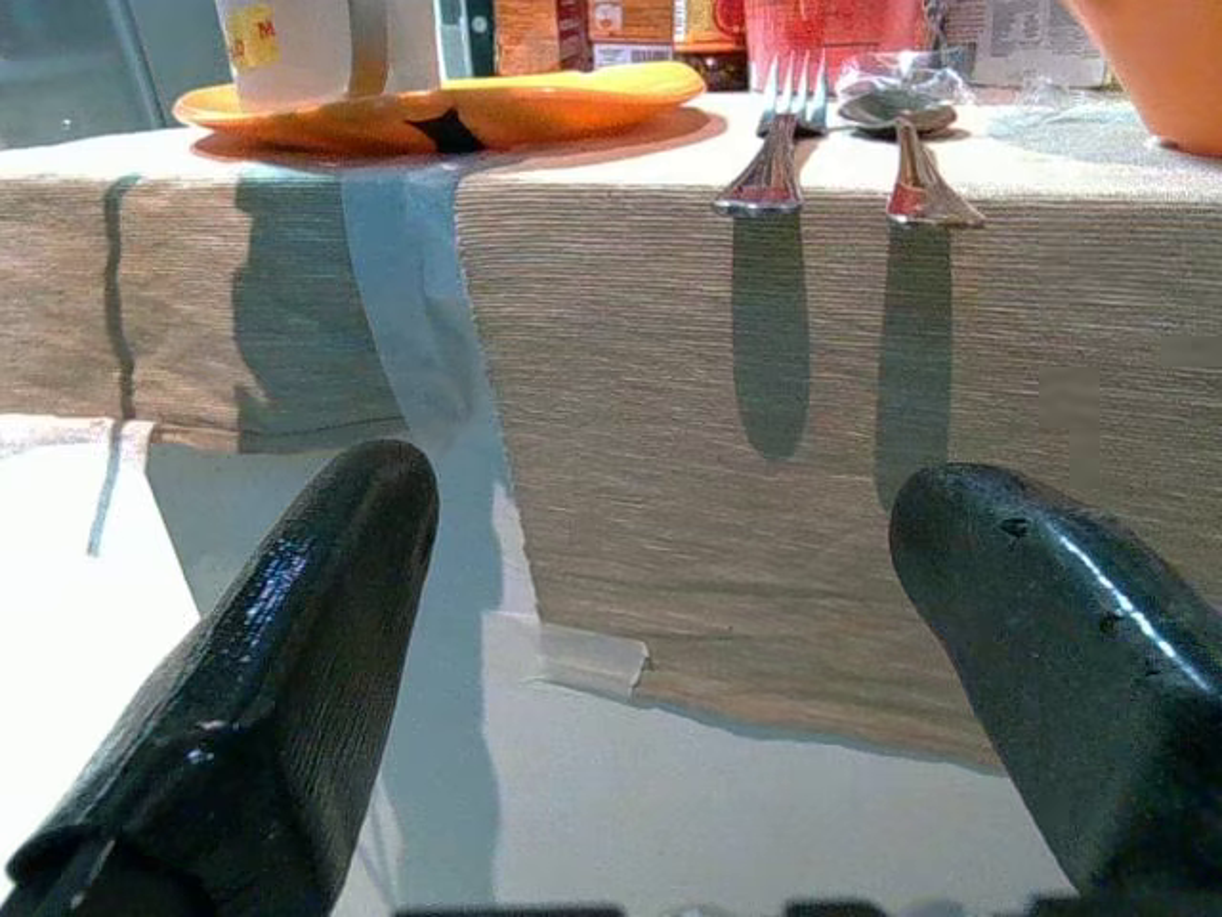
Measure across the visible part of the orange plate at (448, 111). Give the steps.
Physical size ≈ 18.1 cm
Opposite edges: (198, 125), (688, 99)
Size in the image = √((688 - 198)² + (125 - 99)²) = 491 px
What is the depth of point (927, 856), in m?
0.324
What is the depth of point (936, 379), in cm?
21.1
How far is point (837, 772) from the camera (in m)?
0.318
